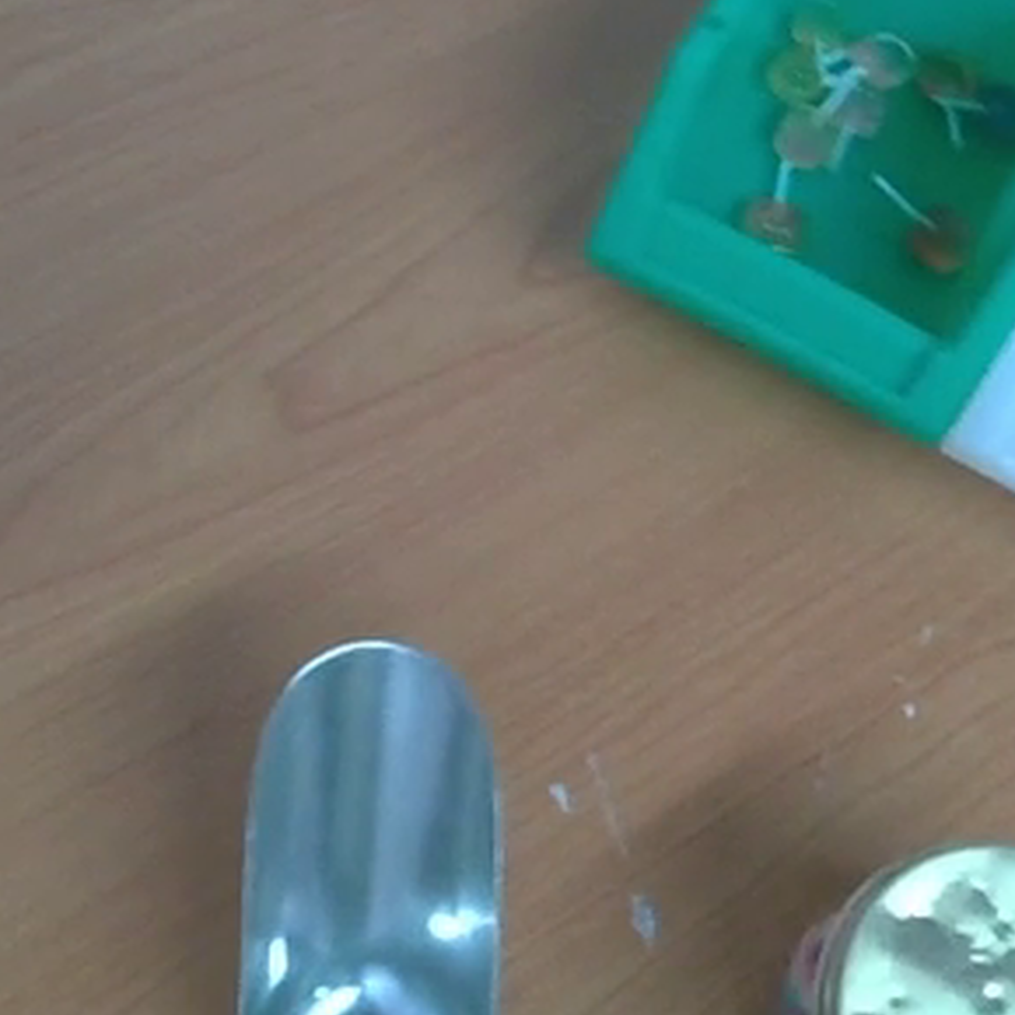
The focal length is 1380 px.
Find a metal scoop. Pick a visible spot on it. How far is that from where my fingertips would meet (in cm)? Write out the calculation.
Where the fingertips would meet: at (546, 990), depth ≈ 9.5 cm
Metal scoop: at (376, 831), depth ≈ 31.1 cm
Ahead = object depth - fingertip depth = 31.1 - 9.5 = 21.6 cm
Right of the fingertips ≈ -3.7 cm
Down from the fingertips ≈ 4.2 cm
Straight-line distance = √(ahead² + right² + down²) = √(21.6² + (-3.7)² + 4.2²) = 22.3 cm
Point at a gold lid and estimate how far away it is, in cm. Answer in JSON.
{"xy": [995, 999], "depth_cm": 30.1}
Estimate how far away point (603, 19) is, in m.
0.494
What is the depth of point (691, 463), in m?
0.422
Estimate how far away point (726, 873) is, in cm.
37.0
